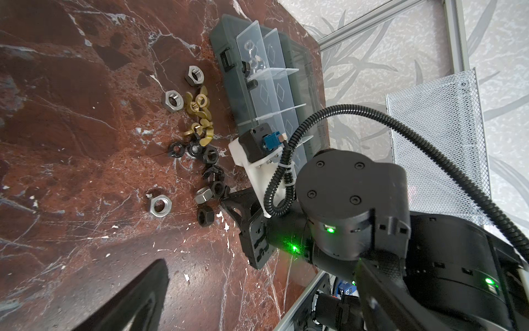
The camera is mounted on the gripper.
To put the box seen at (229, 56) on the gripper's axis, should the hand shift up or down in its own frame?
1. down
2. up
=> 2
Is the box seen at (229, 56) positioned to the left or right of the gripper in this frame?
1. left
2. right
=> 1
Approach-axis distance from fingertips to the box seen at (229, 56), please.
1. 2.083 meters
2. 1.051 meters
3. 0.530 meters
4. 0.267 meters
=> 4
